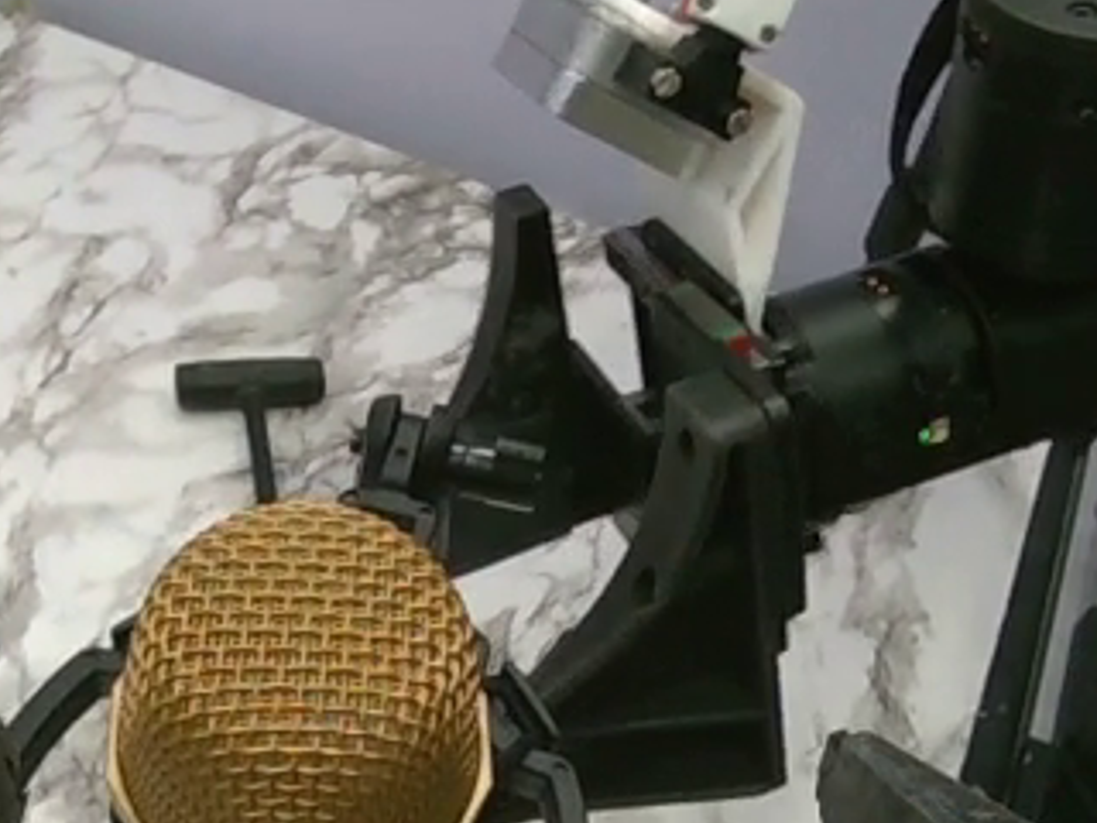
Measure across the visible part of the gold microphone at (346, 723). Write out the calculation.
Actual size ≈ 4.5 cm
Opposite edges: (111, 723), (488, 723)
Size in pixels = 488 - 111 = 377 px
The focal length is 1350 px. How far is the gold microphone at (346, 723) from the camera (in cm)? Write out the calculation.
Distance = focal length · actual size / size in pixels = 1350 · 4.5 / 377 = 16.1 cm
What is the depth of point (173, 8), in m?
0.873
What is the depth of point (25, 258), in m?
0.722
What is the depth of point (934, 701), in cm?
60.2
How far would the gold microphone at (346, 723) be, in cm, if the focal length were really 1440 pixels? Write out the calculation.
Distance = focal length · actual size / size in pixels = 1440 · 4.5 / 377 = 17.2 cm
